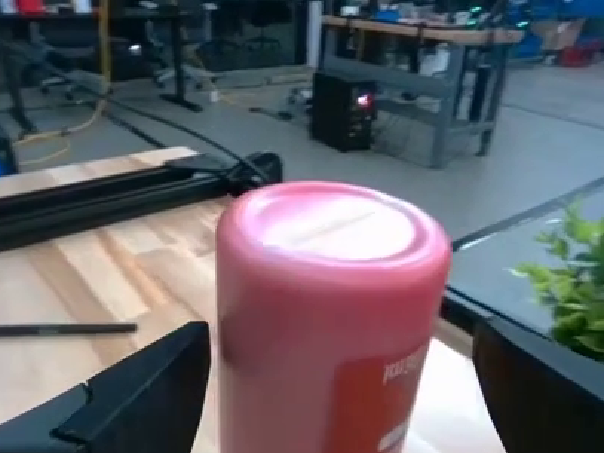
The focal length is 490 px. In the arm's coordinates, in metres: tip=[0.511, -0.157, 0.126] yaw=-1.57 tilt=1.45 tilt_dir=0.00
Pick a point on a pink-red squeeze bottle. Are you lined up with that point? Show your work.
Pink-red squeeze bottle: at (299, 403)
Where the gripper would land, going straight down: below the picture
Error right in the picture ≈ -0.012 m
Error up in the picture ≈ -0.021 m, ignoring height (the point only appears above the landing spot because of the viewpoint)
Picture right, in the arm's axes = (cos(yaw), sin(yaw)) = (cos(-1.57), sin(-1.57)) = (0.001, -1.000)
Picture up, in the arm's axes = (-sin(yaw), cos(yaw)) = (1.000, 0.001)
Move = error right × picture right + error up × picture up = -0.012 × (0.001, -1.000) + (-0.021) × (1.000, 0.001) = (-0.021, 0.012) m
Target = tip + move = (0.511, -0.157) + (-0.021, 0.012) = (0.490, -0.145) m
Length of the move = √((-0.021)² + 0.012²) = 0.024 m
Lined up (within 0.02 m)? 0.024 ≥ 0.02, so no
